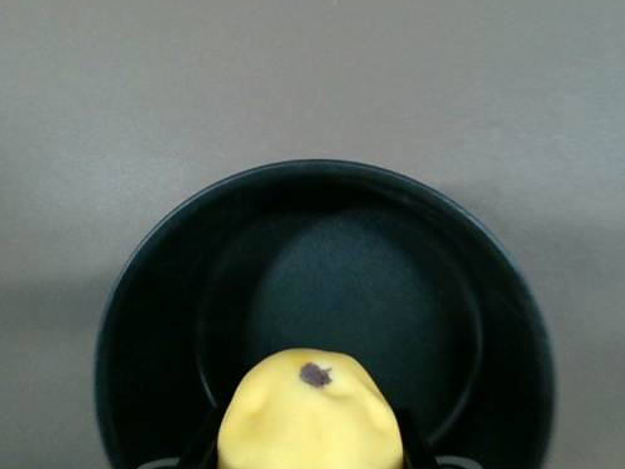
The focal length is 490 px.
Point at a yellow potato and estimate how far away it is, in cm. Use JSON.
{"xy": [309, 436], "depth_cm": 11.9}
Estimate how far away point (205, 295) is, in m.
0.26
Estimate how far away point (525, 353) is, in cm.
18.9
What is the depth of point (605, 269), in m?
0.25
